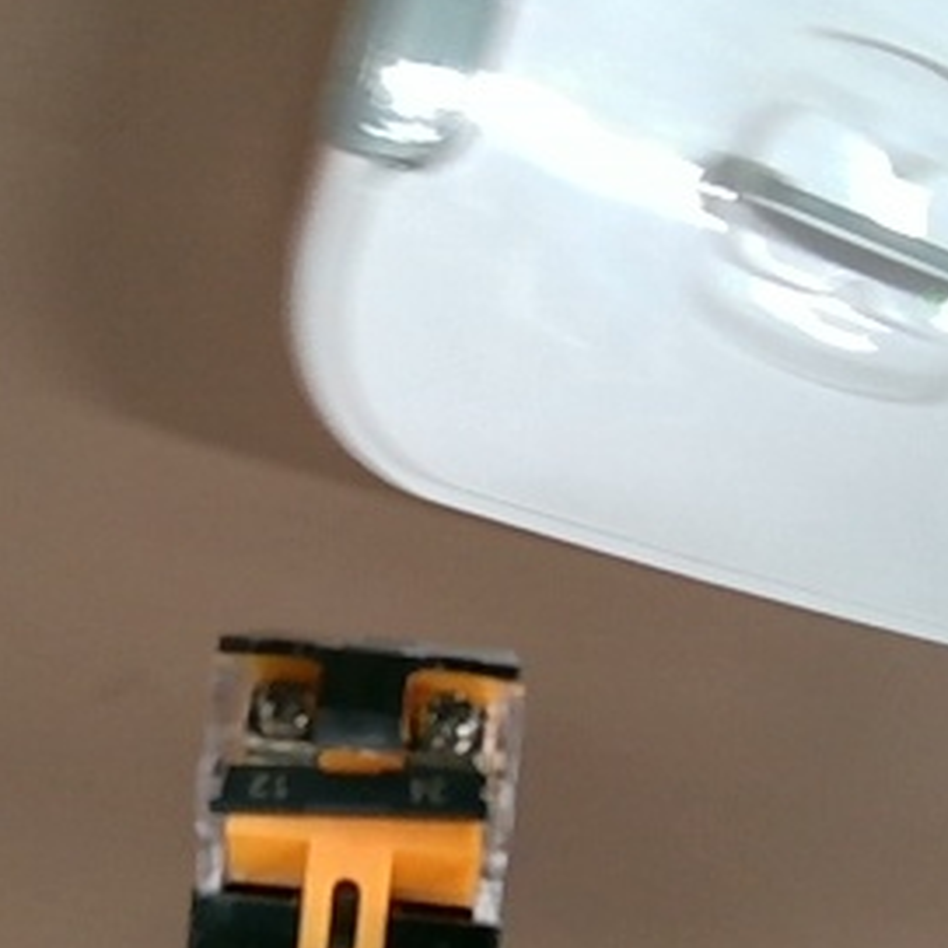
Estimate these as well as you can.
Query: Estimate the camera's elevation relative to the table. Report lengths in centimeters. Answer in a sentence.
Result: The camera is 52.6 cm above the table.
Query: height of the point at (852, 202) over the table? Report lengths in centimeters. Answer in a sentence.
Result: Measured up from the table, the point at (852, 202) is at 15.1 cm.
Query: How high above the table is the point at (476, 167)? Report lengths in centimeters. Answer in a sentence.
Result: Relative to the table, the height of the point at (476, 167) is 15.2 cm.
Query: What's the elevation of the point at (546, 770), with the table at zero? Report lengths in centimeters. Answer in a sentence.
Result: Measured up from the table, the point at (546, 770) is at 0.0 cm.
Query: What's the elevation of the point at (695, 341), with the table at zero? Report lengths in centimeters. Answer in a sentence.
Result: Measured up from the table, the point at (695, 341) is at 15.1 cm.
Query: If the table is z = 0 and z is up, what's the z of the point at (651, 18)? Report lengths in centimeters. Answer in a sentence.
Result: Relative to the table, the height of the point at (651, 18) is 15.1 cm.
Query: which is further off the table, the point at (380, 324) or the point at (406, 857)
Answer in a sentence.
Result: Of the point at (380, 324) and the point at (406, 857), the point at (406, 857) is higher.
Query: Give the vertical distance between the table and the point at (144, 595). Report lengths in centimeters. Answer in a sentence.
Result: The point at (144, 595) is 0.0 cm above the table.
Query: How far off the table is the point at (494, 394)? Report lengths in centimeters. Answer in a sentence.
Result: The point at (494, 394) is 15.2 cm above the table.
